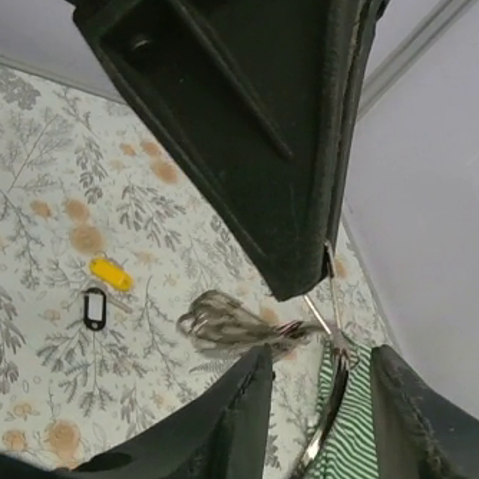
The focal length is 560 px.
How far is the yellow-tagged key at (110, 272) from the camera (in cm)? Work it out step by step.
True size ~ 4.8 cm
Edges: (90, 261), (131, 285)
Size in pixels = sqrt((131 - 90)**2 + (285 - 261)**2) = 48 px
Distance from the camera = focal length * true size / size in pixels = 560 * 4.8 / 48 = 56.0 cm
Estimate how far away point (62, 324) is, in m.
0.532
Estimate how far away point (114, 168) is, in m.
0.688
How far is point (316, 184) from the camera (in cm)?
14.1
